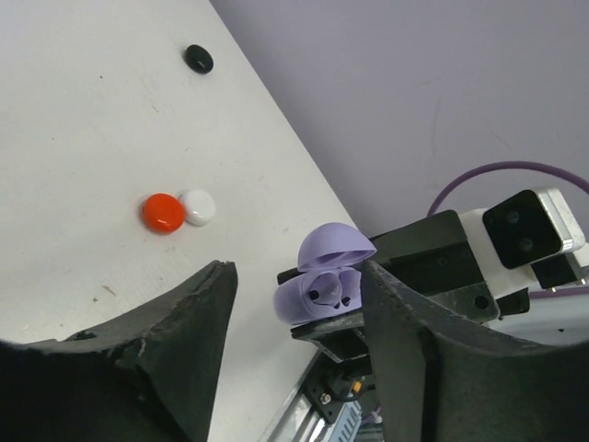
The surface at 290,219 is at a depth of 60.6cm.
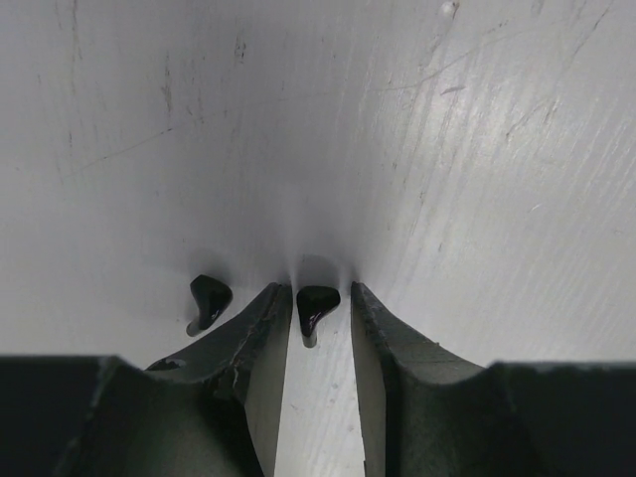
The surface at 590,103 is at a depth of 11.3cm.
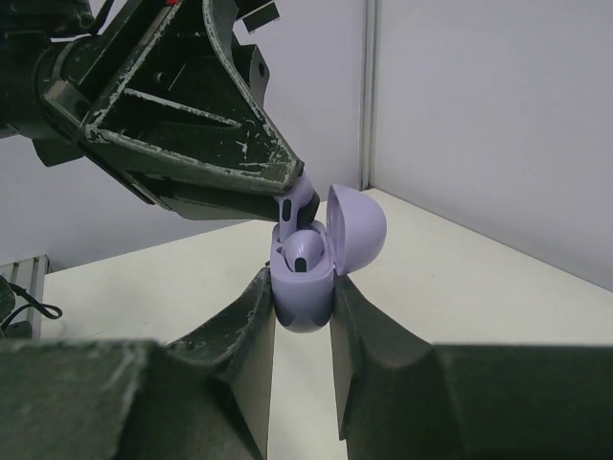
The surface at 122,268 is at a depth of 61.9cm.
